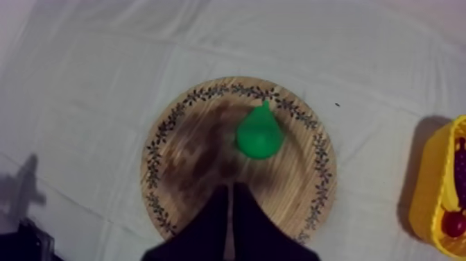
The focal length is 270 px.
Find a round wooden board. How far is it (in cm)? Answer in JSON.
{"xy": [193, 160], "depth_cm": 41.5}
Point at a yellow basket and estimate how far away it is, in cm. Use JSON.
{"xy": [435, 180], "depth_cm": 30.8}
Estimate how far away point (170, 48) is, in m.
0.451
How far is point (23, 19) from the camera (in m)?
0.501
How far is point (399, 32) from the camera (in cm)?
43.8
